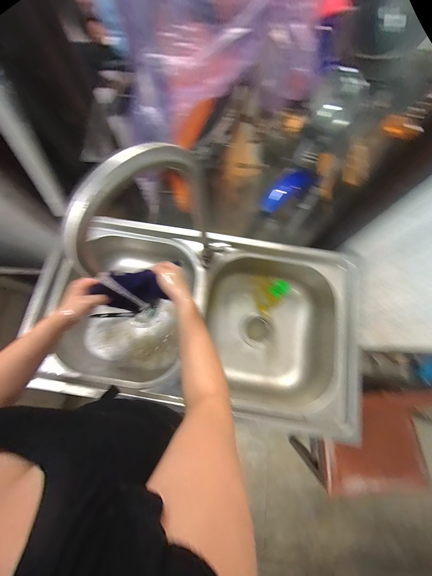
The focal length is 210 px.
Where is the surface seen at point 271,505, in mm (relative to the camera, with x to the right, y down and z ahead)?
(298, 1172, 1147)

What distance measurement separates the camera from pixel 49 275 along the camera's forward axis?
1.682ft

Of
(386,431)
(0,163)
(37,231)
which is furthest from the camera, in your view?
(386,431)

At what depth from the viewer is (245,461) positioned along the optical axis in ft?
3.69

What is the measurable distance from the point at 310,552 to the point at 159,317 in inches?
53.17

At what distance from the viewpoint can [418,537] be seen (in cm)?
111.5

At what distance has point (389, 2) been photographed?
53.1 centimetres

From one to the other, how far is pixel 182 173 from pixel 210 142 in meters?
0.17

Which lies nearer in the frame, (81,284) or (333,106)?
(81,284)

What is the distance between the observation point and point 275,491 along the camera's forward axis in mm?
1182

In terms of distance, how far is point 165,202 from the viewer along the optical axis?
1.12 meters

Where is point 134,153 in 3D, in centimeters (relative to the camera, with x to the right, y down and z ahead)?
(-7.3, -12.0, 18.9)

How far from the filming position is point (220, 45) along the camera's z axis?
71.4 cm

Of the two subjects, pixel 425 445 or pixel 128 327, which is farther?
pixel 425 445

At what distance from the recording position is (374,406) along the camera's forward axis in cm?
86.2

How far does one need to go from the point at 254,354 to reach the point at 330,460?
56.7 cm

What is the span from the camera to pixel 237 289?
0.68m

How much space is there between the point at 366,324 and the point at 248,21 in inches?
40.71

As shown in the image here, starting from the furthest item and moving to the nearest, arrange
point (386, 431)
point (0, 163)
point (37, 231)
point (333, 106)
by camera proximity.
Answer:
point (386, 431) > point (333, 106) > point (37, 231) > point (0, 163)

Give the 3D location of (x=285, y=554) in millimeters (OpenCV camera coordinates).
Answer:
(332, 1274, 1014)

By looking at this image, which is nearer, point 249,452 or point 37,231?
point 37,231

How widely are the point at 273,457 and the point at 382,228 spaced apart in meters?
1.19

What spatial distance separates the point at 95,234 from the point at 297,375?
67.7cm
